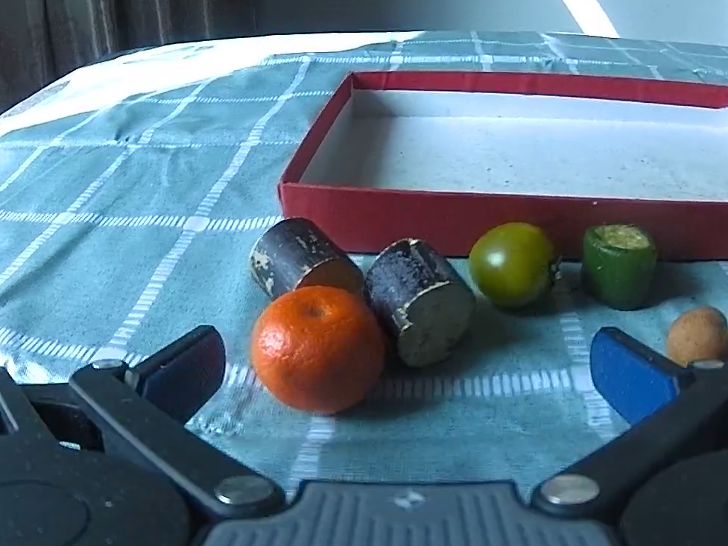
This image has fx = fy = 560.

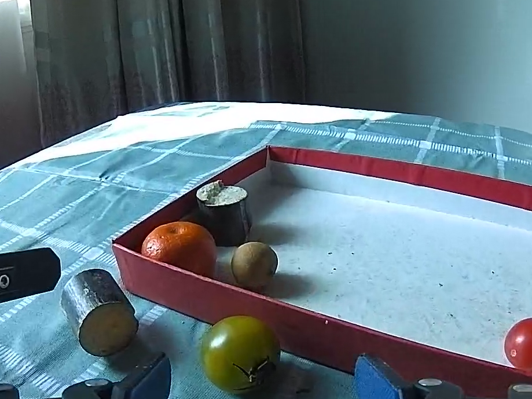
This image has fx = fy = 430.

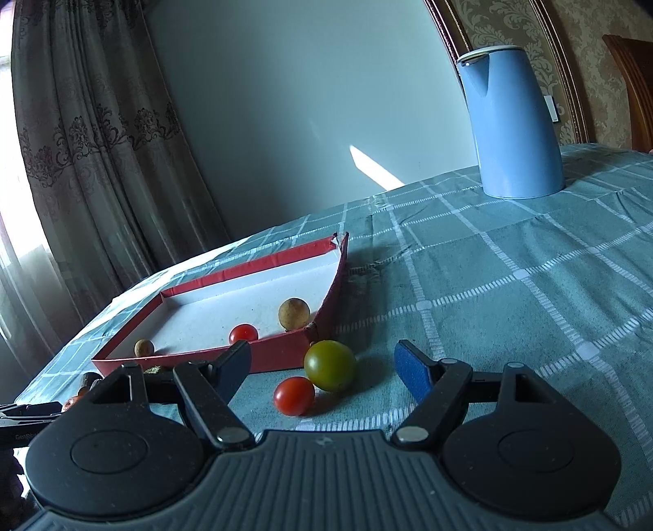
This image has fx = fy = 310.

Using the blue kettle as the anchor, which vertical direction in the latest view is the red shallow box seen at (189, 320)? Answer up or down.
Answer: down
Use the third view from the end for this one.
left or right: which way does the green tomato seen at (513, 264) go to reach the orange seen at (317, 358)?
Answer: left
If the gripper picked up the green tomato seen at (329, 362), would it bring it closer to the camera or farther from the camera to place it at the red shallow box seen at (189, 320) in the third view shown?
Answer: farther
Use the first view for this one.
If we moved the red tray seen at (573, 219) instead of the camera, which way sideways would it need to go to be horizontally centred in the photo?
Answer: left
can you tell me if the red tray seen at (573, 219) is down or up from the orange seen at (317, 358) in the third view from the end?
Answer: up
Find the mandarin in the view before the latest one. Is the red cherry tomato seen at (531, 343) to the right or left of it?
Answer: right
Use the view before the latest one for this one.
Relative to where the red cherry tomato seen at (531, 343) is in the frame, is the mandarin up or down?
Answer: up
